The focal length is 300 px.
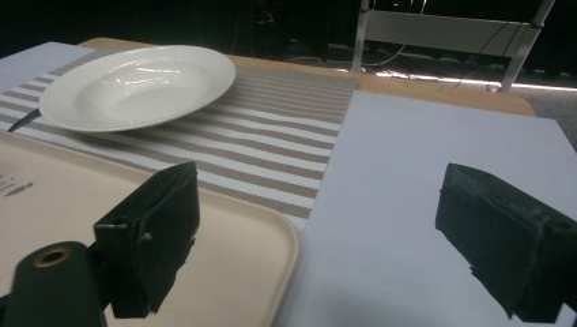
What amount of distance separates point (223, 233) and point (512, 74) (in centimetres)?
168.3

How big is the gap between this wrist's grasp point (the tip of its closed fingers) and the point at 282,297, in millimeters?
98

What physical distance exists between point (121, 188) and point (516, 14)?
6.586 feet

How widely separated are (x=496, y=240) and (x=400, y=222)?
16.5cm

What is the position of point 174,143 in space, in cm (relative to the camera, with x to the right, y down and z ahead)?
(-11.8, -2.0, 30.7)

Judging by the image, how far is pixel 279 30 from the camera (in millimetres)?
1947

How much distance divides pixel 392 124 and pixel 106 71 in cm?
36.6

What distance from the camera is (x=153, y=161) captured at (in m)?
0.29

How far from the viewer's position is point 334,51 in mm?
2044

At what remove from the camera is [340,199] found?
24.7 centimetres

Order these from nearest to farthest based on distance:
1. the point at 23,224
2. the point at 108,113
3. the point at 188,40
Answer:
the point at 23,224 → the point at 108,113 → the point at 188,40

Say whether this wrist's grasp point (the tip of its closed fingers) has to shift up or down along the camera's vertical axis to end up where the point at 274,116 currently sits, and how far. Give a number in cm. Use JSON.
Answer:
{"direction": "up", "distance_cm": 6.1}

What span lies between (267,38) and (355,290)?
1.85 metres

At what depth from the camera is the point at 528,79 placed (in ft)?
5.68

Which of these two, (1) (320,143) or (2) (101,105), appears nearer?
(1) (320,143)

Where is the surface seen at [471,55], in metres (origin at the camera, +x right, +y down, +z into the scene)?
(1.146, -0.675, 1.834)

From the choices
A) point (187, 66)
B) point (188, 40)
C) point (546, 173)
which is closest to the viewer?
point (546, 173)

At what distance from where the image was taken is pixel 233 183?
0.863ft

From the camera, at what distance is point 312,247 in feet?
0.70

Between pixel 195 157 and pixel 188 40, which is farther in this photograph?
pixel 188 40

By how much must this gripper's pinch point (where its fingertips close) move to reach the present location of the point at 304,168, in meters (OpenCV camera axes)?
(0.006, -0.002, 0.165)

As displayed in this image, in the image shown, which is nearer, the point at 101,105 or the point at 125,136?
the point at 125,136

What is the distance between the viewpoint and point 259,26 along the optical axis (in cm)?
169.8

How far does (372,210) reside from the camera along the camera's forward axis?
0.24 meters

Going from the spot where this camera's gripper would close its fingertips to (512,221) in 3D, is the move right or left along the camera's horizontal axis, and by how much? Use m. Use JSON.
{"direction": "right", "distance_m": 0.042}

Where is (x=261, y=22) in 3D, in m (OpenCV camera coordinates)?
(-0.153, -0.825, 1.729)

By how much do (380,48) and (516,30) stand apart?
2.643 feet
